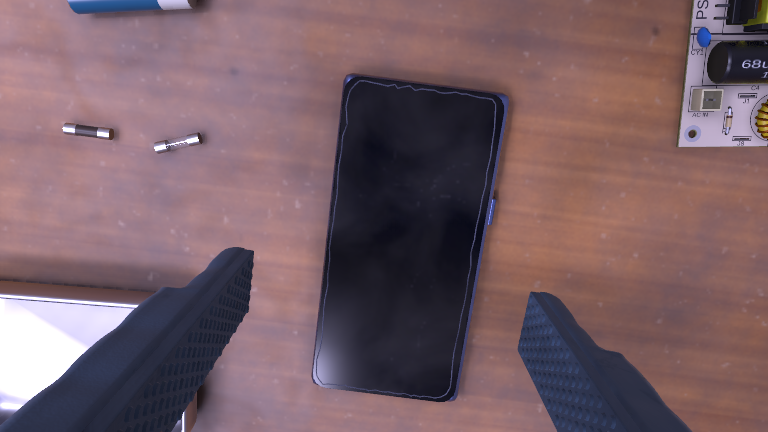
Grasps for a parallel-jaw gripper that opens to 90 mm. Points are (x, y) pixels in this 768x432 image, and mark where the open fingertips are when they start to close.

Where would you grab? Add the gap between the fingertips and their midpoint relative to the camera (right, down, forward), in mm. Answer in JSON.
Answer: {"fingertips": [[308, 233], [502, 257]], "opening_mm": 90, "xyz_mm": [10, 14, 257]}

